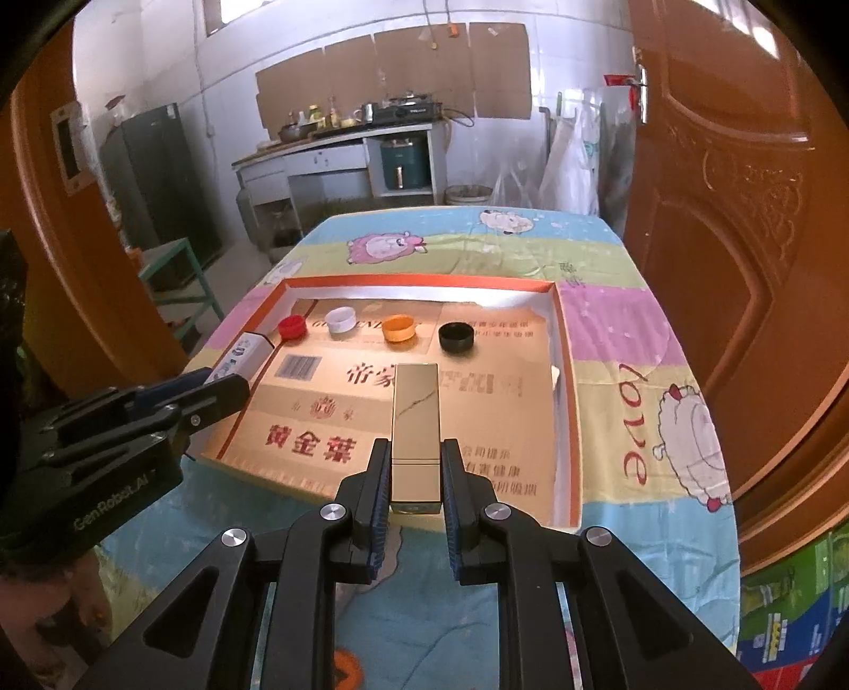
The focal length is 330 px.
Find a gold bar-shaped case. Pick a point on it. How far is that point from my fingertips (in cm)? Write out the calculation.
Where the fingertips would meet: at (421, 454), depth ≈ 12.9 cm
Gold bar-shaped case: at (415, 425), depth ≈ 11.9 cm
Forward = object depth − fingertip depth = 11.9 − 12.9 = -1.0 cm
Right of the fingertips ≈ -0.2 cm
Down from the fingertips ≈ -1.4 cm
Straight-line distance = √(forward² + right² + down²) = √((-1.0)² + (-0.2)² + (-1.4)²) = 1.7 cm
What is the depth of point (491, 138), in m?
1.562
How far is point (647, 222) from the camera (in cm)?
67.6
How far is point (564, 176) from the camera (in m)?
1.085
